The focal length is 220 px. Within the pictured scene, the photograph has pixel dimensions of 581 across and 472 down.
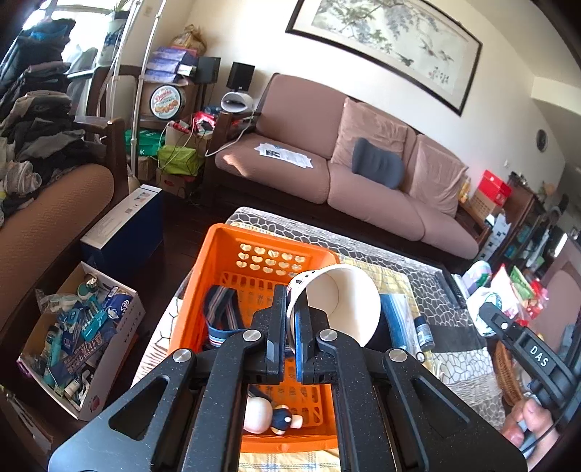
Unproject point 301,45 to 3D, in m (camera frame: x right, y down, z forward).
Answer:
(0.100, -1.476, 1.297)

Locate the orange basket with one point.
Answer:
(218, 254)

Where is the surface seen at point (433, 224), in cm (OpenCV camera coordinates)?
(91.8, -5.8, 121.3)

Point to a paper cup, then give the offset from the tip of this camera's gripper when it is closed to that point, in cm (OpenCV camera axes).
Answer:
(338, 301), offset (3.1, 0.8, 0.4)

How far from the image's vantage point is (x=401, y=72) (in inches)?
52.06

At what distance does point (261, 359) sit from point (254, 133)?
1.553 meters

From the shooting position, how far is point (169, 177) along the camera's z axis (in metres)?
1.199

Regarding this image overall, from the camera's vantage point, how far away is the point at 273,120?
1.448 m

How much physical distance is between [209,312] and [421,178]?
1.726 m

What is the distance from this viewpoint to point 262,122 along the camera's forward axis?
146.2 centimetres

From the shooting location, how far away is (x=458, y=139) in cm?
153.8

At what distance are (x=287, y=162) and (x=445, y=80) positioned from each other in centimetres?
173.2

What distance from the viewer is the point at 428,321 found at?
0.494m

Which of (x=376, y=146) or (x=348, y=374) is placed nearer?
(x=348, y=374)

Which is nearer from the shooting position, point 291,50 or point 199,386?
point 199,386

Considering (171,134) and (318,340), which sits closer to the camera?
(318,340)

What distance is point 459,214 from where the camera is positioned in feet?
5.002

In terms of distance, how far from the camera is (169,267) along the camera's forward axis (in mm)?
884

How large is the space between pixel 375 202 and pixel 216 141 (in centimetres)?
90.4
